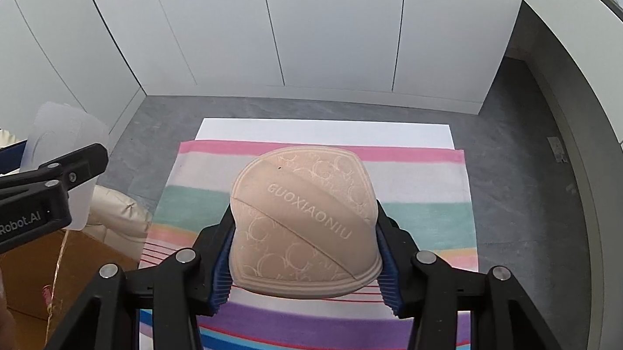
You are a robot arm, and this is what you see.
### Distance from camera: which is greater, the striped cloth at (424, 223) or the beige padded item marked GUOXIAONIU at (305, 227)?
The striped cloth.

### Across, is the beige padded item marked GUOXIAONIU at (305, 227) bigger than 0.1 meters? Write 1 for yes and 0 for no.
0

